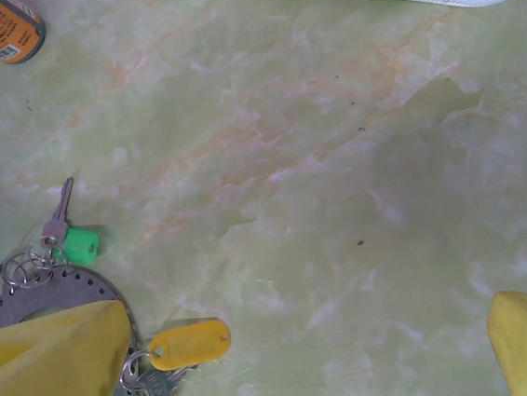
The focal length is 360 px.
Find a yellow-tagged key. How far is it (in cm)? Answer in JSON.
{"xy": [189, 344], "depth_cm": 21.8}
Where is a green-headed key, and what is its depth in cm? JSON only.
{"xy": [79, 245], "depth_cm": 24.7}
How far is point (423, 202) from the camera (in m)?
0.215
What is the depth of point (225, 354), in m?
0.218
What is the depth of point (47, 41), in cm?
31.2
